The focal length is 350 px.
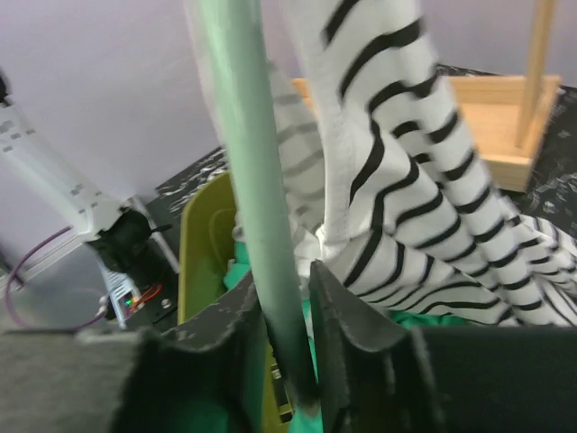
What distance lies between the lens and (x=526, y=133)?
54.3 centimetres

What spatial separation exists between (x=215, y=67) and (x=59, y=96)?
30.70 inches

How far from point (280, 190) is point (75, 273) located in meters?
0.779

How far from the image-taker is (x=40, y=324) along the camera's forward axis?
0.644m

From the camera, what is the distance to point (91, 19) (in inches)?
25.79

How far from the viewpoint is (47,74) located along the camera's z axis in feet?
2.154

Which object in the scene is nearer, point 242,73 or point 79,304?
point 242,73

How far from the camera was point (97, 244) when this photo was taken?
1.675 ft

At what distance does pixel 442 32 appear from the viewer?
78.2 centimetres

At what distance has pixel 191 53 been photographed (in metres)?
0.778

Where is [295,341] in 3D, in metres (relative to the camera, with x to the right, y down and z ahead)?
(0.001, 0.036, 0.105)

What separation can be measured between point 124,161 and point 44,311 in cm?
35.1

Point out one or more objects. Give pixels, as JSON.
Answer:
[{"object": "hanger", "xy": [239, 135]}]

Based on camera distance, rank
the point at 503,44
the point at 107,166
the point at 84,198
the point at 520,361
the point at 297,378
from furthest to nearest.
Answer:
the point at 107,166 > the point at 503,44 > the point at 84,198 > the point at 297,378 > the point at 520,361

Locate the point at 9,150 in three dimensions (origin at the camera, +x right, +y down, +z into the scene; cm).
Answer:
(-33.8, -8.4, 41.7)

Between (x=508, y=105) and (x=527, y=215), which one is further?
(x=508, y=105)

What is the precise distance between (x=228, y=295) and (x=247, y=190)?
0.038 metres

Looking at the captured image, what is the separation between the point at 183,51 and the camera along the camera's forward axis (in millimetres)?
768
